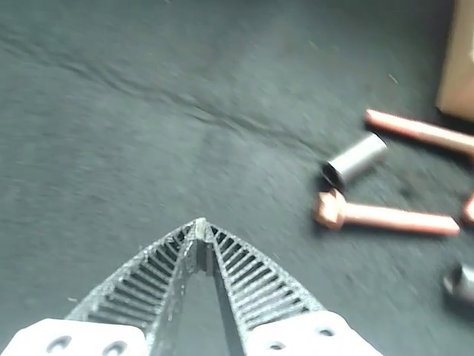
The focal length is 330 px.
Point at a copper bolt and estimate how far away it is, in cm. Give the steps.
Location: (335, 211)
Edge pixels: (318, 205), (440, 234)
Size in the image = sqrt((440 - 318)^2 + (234 - 205)^2) = 125 px
True size ≈ 6.5 cm
Distance from the camera = focal length * true size / size in the image = 330 * 6.5 / 125 = 17.2 cm
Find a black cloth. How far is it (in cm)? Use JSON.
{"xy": [155, 115], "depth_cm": 20.5}
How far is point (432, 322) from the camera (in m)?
0.160
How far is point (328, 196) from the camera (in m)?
0.173
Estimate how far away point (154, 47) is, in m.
0.227
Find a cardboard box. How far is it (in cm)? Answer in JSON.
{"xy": [455, 100], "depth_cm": 20.3}
